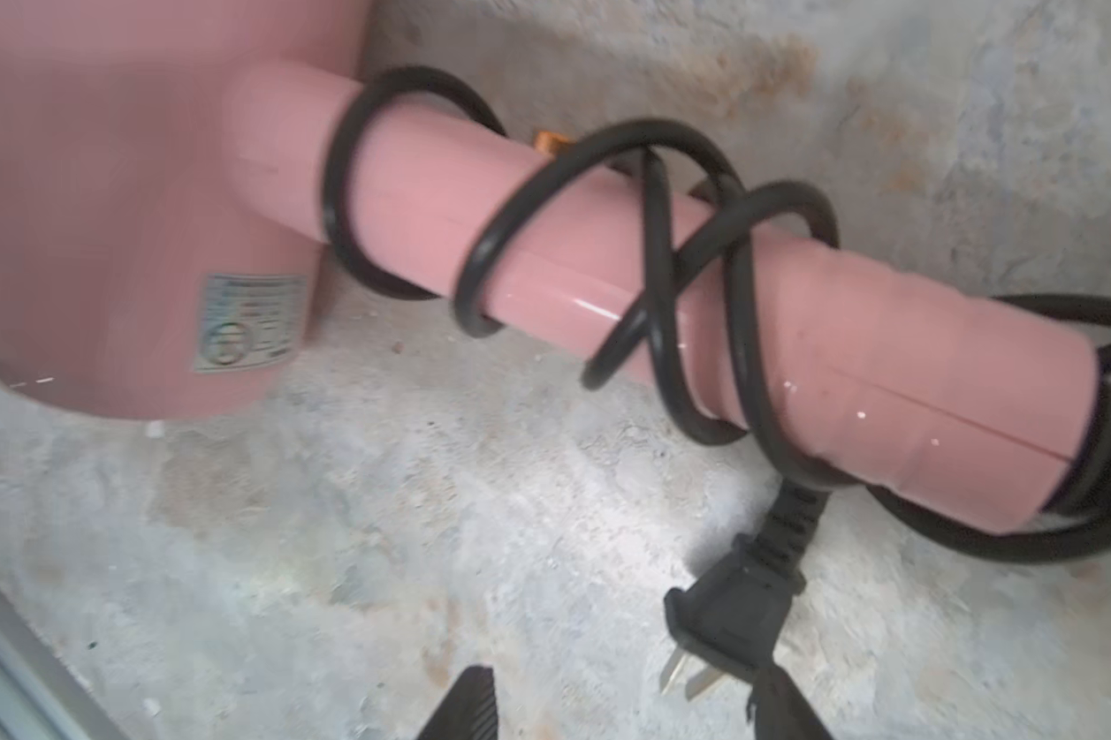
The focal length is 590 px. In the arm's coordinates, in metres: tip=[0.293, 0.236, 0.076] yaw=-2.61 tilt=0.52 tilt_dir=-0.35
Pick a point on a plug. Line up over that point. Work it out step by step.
Plug: at (725, 619)
Where the gripper would land: (689, 579)
Offset right in the picture ≈ 0.009 m
Offset up in the picture ≈ -0.005 m
Picture right, in the arm's axes = (cos(yaw), sin(yaw)) = (cos(-2.61), sin(-2.61)) = (-0.862, -0.507)
Picture up, in the arm's axes = (-sin(yaw), cos(yaw)) = (0.507, -0.862)
Move = offset right × picture right + offset up × picture up = 0.009 × (-0.862, -0.507) + (-0.005) × (0.507, -0.862) = (-0.010, 0.000) m
New position = tip + move = (0.293, 0.236) + (-0.010, 0.000) = (0.283, 0.236) m
Length of the move = √((-0.010)² + 0.000²) = 0.010 m
Already lined up (within 0.02 m)? 0.010 < 0.02, so yes
